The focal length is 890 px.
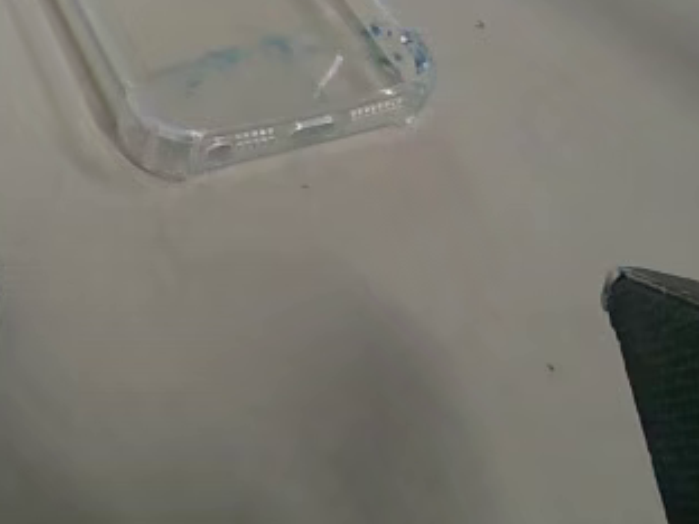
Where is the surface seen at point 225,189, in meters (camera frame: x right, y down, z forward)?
(-0.020, -0.011, 0.139)

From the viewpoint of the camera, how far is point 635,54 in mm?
193

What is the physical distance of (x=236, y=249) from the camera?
0.133 meters

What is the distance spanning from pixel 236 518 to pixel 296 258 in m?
0.042

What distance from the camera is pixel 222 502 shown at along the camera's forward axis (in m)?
0.109

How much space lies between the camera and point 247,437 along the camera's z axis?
116 millimetres

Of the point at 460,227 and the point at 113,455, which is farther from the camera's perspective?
the point at 460,227

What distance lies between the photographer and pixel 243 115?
0.480 feet

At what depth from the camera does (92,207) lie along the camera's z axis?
12.7cm

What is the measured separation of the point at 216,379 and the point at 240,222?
1.09 inches

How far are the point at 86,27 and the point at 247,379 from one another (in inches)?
2.68

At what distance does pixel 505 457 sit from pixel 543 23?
0.329 ft

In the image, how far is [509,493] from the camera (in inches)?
4.85

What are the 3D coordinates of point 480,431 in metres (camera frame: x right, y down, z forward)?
(0.018, 0.024, 0.128)

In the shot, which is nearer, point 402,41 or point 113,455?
point 113,455

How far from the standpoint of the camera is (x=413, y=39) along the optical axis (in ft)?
0.564

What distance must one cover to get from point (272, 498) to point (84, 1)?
9.1cm

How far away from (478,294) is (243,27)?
0.063 metres

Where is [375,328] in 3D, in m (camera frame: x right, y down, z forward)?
(0.003, 0.010, 0.133)

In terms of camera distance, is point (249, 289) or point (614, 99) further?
point (614, 99)

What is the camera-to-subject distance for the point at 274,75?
0.506 feet
